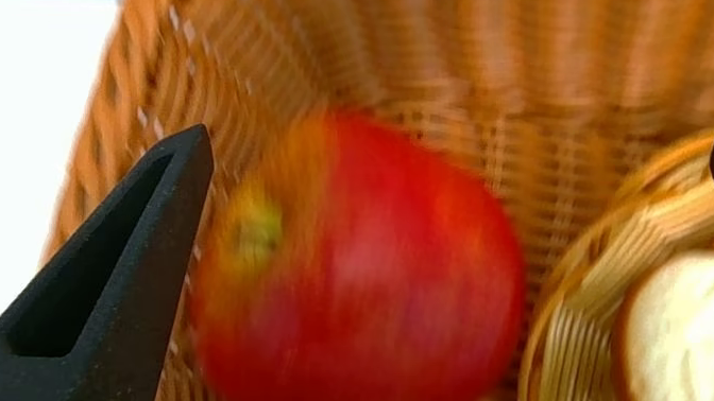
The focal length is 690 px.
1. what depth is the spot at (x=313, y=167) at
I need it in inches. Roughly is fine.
roughly 6 inches
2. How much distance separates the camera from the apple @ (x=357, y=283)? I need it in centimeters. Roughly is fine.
roughly 14 centimeters
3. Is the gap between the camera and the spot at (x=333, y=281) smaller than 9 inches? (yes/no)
yes
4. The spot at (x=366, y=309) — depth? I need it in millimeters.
roughly 141 millimeters
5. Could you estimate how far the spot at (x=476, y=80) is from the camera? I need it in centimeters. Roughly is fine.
roughly 23 centimeters
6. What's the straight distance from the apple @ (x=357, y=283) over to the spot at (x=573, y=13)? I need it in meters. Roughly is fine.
roughly 0.11 meters
